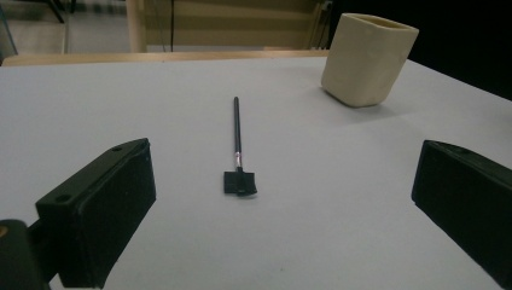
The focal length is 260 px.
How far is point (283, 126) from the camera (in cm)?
29.7
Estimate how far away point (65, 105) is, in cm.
25.8
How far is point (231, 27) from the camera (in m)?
1.636
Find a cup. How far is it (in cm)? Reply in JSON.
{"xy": [373, 40], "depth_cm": 30.9}
